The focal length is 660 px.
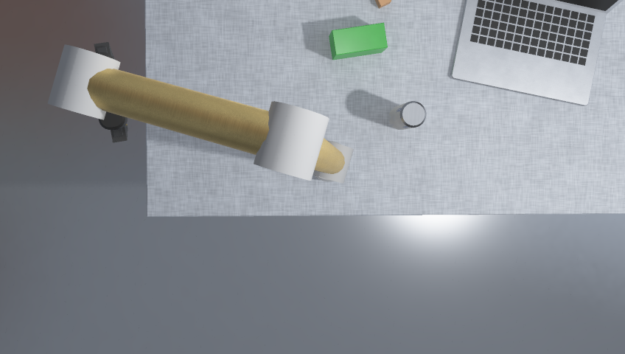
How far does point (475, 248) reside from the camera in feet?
7.339

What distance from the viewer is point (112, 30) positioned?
2133 millimetres

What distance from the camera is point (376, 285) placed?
2.219m

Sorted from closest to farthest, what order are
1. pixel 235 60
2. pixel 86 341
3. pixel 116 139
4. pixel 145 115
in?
pixel 145 115 → pixel 116 139 → pixel 235 60 → pixel 86 341

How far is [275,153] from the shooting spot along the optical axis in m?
0.701

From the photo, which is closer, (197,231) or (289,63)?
(289,63)

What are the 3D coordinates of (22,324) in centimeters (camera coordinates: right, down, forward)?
(-95.0, 48.4, 214.8)

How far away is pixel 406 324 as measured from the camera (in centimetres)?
223.1

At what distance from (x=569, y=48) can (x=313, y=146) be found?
956 millimetres

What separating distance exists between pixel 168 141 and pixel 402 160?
50.8 cm

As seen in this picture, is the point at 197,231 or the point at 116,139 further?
the point at 197,231

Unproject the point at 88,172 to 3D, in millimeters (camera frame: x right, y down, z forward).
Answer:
(-734, -13, 2144)

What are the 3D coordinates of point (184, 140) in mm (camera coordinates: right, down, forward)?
(-274, -78, 1407)

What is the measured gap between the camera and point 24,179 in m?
2.131

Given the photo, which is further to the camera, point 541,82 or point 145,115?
point 541,82

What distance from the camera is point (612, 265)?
227.1 centimetres

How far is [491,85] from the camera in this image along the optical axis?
1434mm

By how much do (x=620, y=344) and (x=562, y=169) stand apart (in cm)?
113.8

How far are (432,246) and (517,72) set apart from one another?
3.012 feet

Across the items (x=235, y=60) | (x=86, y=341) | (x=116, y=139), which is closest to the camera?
(x=116, y=139)

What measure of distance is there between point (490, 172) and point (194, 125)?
0.893 metres

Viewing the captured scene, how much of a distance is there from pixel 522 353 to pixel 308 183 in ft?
4.135

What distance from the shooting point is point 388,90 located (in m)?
1.431
